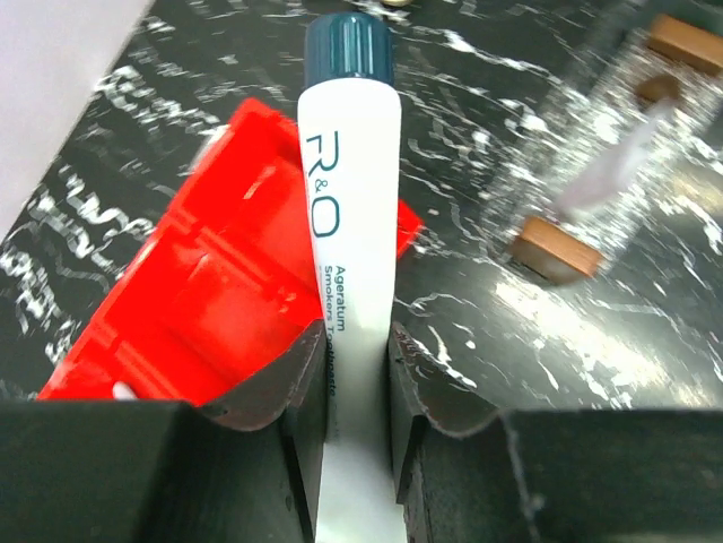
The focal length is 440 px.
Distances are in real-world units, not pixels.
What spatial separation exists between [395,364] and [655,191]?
1.243 ft

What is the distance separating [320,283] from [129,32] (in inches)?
21.36

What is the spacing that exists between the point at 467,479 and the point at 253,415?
4.2 cm

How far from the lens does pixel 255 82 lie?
467 mm

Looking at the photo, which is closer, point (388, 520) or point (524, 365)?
point (388, 520)

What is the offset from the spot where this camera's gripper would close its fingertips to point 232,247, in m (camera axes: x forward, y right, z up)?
(0.215, -0.106, 0.043)

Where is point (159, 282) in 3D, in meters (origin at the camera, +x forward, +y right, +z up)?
(0.416, -0.193, -0.006)

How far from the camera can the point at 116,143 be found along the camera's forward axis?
1.621 ft

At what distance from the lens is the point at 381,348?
125 mm

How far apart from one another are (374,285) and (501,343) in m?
0.298

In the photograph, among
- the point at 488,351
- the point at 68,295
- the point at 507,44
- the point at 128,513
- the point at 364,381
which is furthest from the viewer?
the point at 68,295

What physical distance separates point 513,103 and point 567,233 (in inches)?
6.46

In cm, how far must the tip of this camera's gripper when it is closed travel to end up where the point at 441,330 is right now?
26.3

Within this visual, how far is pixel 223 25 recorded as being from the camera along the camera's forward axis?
19.03 inches

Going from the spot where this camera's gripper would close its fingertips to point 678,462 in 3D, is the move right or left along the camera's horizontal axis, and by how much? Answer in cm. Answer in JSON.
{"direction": "right", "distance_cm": 2.5}

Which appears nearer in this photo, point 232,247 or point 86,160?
point 232,247

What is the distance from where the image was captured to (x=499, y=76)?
1.363ft

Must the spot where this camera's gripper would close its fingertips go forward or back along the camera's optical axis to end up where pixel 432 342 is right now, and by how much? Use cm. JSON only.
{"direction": "forward", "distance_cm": 25.2}

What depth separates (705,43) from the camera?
0.305 m

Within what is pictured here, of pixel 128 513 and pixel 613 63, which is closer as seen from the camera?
pixel 128 513

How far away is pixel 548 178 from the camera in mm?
396

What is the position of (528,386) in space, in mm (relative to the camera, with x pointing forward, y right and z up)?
(381, 143, -96)

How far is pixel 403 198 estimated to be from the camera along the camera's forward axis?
42.1cm

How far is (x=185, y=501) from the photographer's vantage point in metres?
0.038

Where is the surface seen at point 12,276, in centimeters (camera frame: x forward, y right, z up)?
(50.2, -40.4, -0.1)

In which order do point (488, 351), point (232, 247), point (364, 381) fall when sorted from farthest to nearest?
1. point (488, 351)
2. point (232, 247)
3. point (364, 381)
